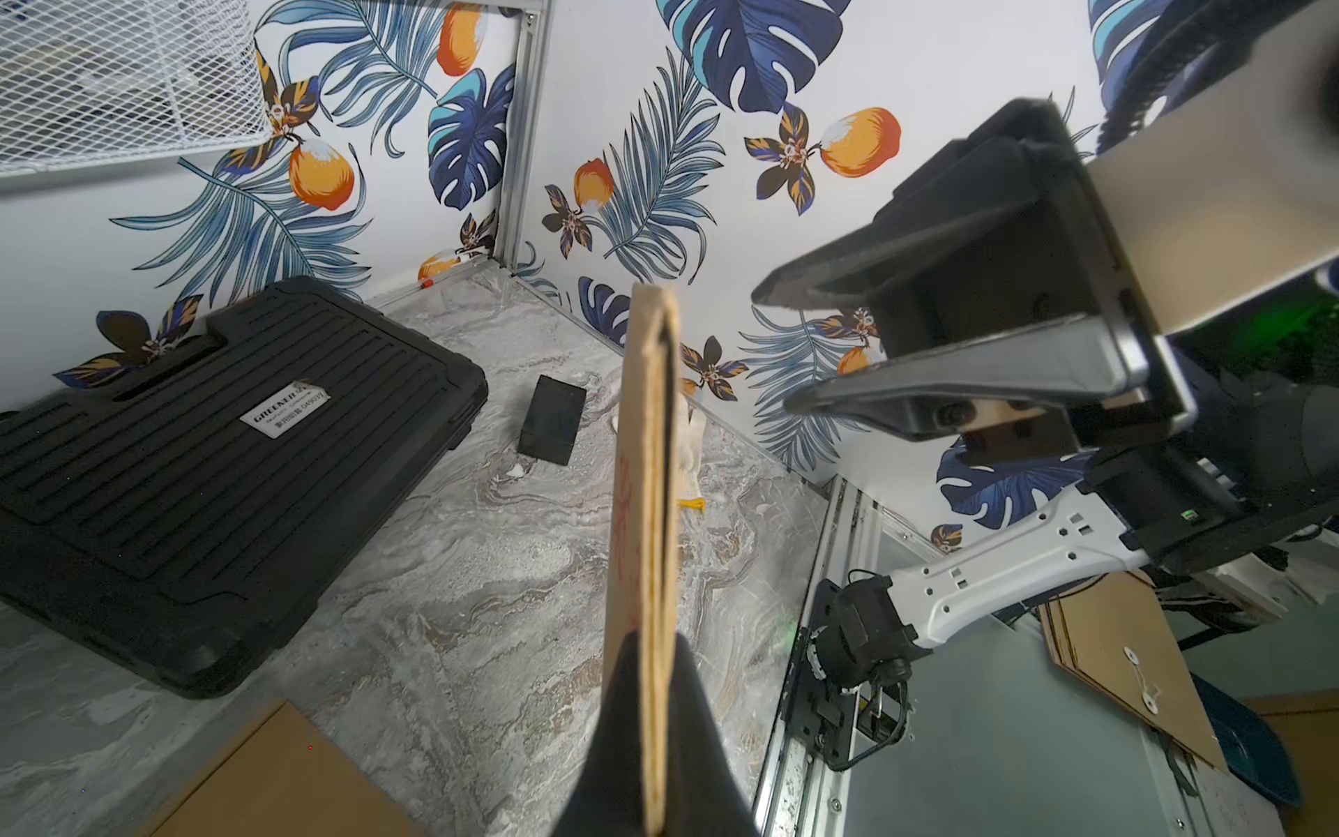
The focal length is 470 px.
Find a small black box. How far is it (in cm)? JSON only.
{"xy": [551, 425], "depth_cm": 62.1}
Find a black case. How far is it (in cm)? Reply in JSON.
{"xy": [183, 527], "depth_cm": 37.0}
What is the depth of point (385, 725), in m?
0.394
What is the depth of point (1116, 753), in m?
0.629
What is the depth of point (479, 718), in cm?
41.9
